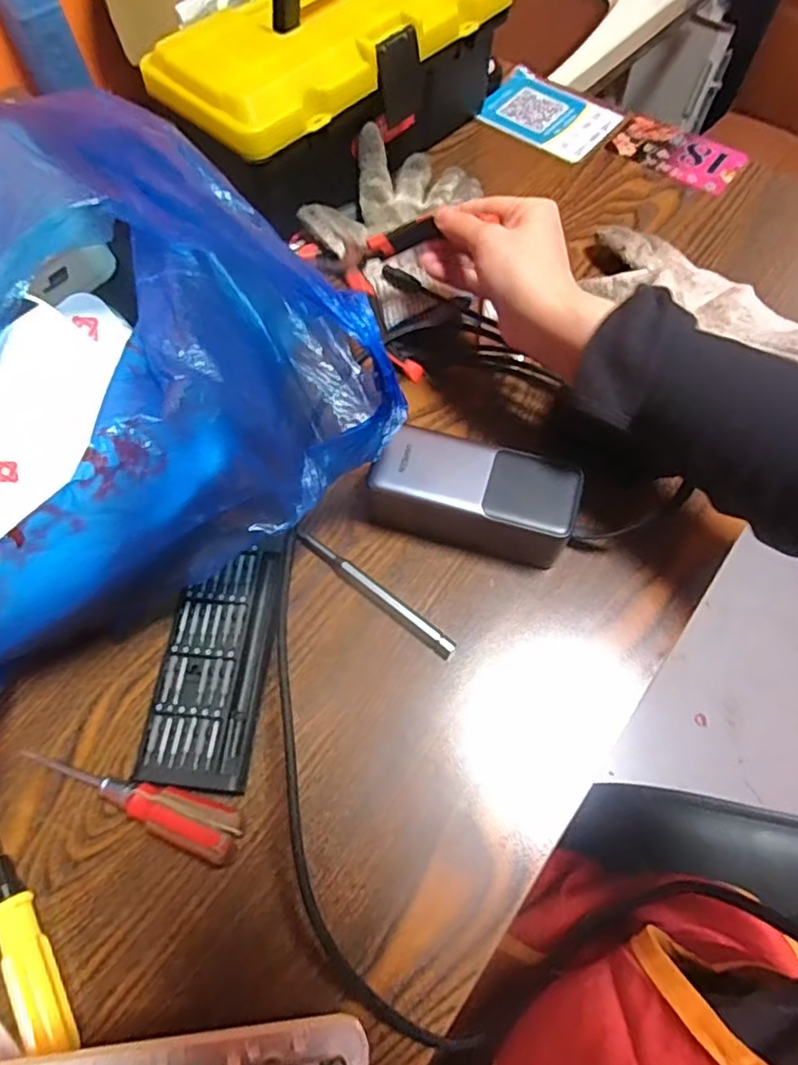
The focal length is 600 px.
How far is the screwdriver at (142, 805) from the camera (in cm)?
32.7
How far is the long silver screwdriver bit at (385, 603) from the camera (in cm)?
38.4
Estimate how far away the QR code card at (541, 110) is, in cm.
60.0
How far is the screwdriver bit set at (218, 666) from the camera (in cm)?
36.5
